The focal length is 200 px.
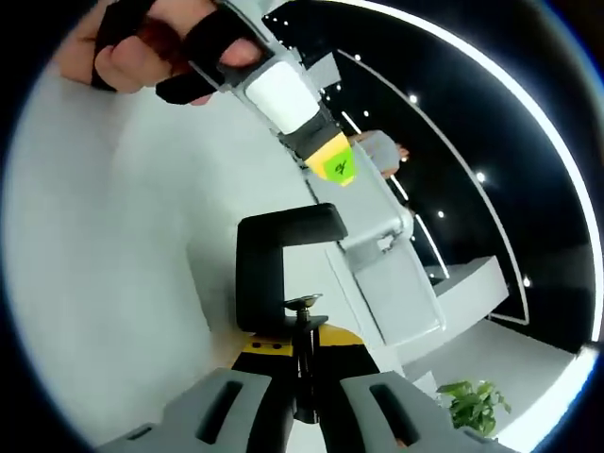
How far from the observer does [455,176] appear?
2.781 metres

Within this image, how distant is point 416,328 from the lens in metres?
0.587

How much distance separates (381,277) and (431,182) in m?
3.892

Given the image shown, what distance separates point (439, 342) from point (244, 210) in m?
3.089

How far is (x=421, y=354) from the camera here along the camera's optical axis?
2058mm

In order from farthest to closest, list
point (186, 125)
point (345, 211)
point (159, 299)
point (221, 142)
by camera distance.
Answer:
point (345, 211)
point (221, 142)
point (186, 125)
point (159, 299)

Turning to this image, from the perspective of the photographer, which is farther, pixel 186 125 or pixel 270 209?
pixel 270 209

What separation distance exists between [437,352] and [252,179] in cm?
442.7

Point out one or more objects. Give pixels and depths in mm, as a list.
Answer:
- black C-shaped fixture [278, 268]: 124 mm

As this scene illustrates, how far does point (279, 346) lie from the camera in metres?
0.079

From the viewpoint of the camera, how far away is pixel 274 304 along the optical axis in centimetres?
11.2

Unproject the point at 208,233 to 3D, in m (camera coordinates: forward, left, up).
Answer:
(0.123, 0.070, -0.004)

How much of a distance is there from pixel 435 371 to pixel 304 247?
3760 mm

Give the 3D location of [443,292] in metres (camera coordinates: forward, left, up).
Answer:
(2.305, -1.901, -0.936)

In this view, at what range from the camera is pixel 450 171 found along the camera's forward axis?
2.837 meters

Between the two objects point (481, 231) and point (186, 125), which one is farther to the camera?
point (481, 231)

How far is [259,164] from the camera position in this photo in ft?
1.045

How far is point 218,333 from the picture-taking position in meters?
0.087
